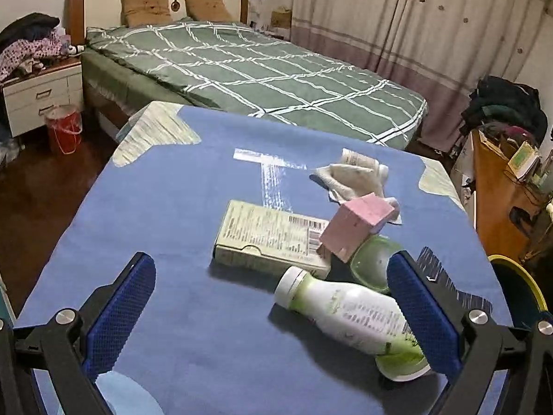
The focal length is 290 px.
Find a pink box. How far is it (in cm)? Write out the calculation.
Location: (359, 225)
Endpoints: (338, 208), (370, 236)
Size in pixels = √((370 - 338)² + (236 - 208)²) = 43 px
Real size ≈ 4.2 cm
Distance = focal length · real size / size in pixels = 290 · 4.2 / 43 = 28.3 cm
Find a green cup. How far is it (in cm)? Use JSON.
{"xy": [373, 255], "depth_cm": 24.9}
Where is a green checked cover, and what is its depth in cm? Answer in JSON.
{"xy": [261, 76], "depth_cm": 146.6}
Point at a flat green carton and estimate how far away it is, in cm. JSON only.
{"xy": [270, 239], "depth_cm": 29.0}
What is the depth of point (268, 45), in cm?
228.1
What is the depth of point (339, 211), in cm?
27.8
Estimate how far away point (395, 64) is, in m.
2.647
